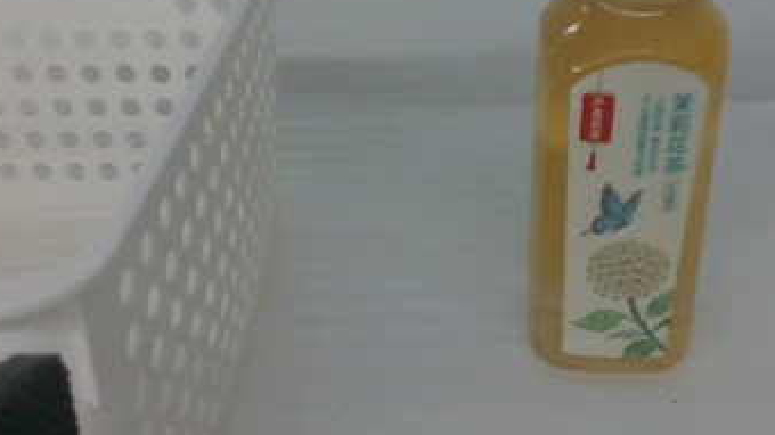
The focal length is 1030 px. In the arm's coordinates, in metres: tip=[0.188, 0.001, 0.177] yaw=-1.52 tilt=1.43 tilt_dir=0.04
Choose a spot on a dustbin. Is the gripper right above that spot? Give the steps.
Dustbin: pixel (10, 224)
Going straight down, the gripper lands: below the image
Error right in the image ≈ -0.193 m
Error up in the image ≈ 0.310 m
Image right, in the arm's axes = (cos(yaw), sin(yaw)) = (cos(-1.52), sin(-1.52)) = (0.051, -0.999)
Image up, in the arm's axes = (-sin(yaw), cos(yaw)) = (0.999, 0.051)
Move = error right * image right + error up * image up = -0.193 * (0.051, -0.999) + 0.310 * (0.999, 0.051) = (0.300, 0.209) m
New position = tip + move = (0.188, 0.001) + (0.300, 0.209) = (0.488, 0.210) m
Distance to move = sqrt(0.300^2 + 0.209^2) = 0.366 m
Lined up (within 0.02 m)? 0.366 >= 0.02, so no
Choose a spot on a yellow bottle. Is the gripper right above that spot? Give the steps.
Yellow bottle: pixel (627, 89)
Going straight down, the gripper lands: below the image
Error right in the image ≈ 0.056 m
Error up in the image ≈ 0.195 m
Image right, in the arm's axes = (cos(yaw), sin(yaw)) = (cos(-1.52), sin(-1.52)) = (0.051, -0.999)
Image up, in the arm's axes = (-sin(yaw), cos(yaw)) = (0.999, 0.051)
Move = error right * image right + error up * image up = 0.056 * (0.051, -0.999) + 0.195 * (0.999, 0.051) = (0.198, -0.046) m
New position = tip + move = (0.188, 0.001) + (0.198, -0.046) = (0.386, -0.045) m
Distance to move = sqrt(0.198^2 + (-0.046)^2) = 0.203 m
Lined up (within 0.02 m)? 0.203 >= 0.02, so no
